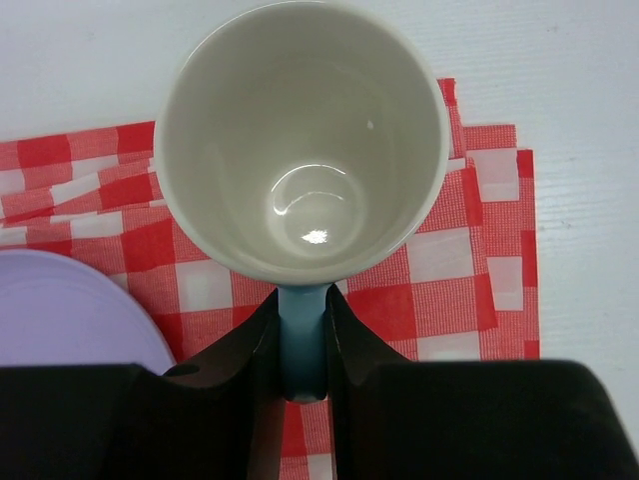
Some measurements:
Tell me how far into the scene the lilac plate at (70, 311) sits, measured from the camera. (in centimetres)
Maybe 22.5 centimetres.
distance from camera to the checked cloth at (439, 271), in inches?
That's 7.9 inches.
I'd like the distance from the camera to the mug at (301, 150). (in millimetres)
About 159 millimetres from the camera.
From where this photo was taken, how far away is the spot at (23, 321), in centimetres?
Around 22.8 centimetres.
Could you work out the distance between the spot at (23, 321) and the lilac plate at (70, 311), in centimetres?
About 3.1 centimetres, straight-line.
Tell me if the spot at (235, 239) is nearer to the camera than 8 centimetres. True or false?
false
